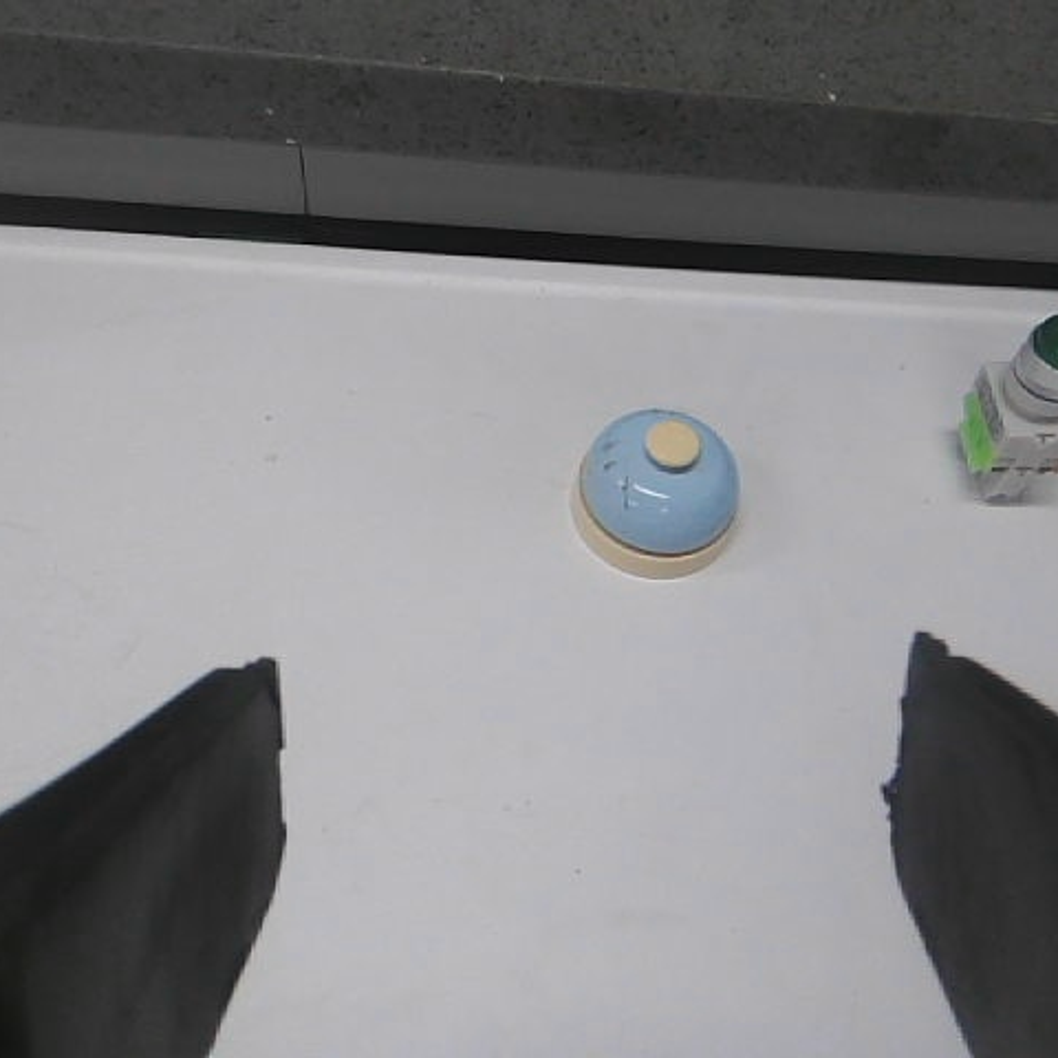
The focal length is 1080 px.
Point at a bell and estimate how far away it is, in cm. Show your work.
Location: (655, 492)
Opposite edges: (630, 572), (683, 414)
Apparent size = sqrt((683 - 630)^2 + (572 - 414)^2) = 167 px
Actual size ≈ 6.1 cm
Depth = focal length * actual size / apparent size = 1080 * 6.1 / 167 = 39.4 cm
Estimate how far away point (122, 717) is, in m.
0.349
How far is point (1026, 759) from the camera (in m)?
0.089
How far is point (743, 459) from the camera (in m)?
0.439
